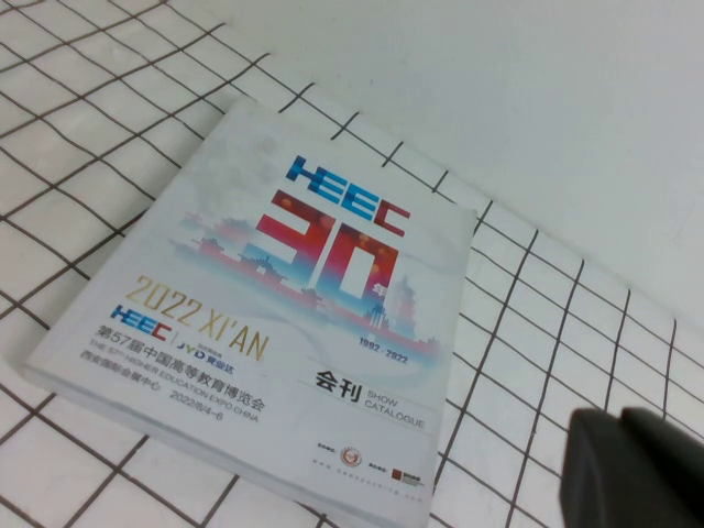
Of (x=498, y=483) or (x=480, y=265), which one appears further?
(x=480, y=265)

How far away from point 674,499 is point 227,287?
1.099 ft

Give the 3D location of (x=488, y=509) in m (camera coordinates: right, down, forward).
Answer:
(0.082, 0.136, 0.396)

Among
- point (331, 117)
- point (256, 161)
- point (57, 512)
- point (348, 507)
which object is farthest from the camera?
point (331, 117)

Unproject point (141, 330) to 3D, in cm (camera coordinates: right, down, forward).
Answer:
(-11.1, 2.8, 35.7)

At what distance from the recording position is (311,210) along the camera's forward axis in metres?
0.479

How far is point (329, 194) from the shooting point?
1.638ft

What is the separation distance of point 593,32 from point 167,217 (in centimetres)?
33.3

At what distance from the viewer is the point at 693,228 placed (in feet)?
1.814

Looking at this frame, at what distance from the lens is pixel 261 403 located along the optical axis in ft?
1.176

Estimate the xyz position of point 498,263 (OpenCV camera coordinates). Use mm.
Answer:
(124, -12, 554)

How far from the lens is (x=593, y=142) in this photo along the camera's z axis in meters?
0.542

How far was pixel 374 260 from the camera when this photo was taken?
0.472m

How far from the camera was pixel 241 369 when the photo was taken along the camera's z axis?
1.204 feet

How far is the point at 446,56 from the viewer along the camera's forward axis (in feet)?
1.812

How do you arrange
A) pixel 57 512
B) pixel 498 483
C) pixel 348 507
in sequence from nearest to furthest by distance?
1. pixel 57 512
2. pixel 348 507
3. pixel 498 483

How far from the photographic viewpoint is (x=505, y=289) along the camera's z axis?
21.11 inches

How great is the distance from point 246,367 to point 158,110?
0.237 meters

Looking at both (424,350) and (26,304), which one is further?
(424,350)

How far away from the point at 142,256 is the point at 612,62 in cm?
36.5

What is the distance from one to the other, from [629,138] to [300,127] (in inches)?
10.24

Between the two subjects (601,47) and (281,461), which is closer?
(281,461)
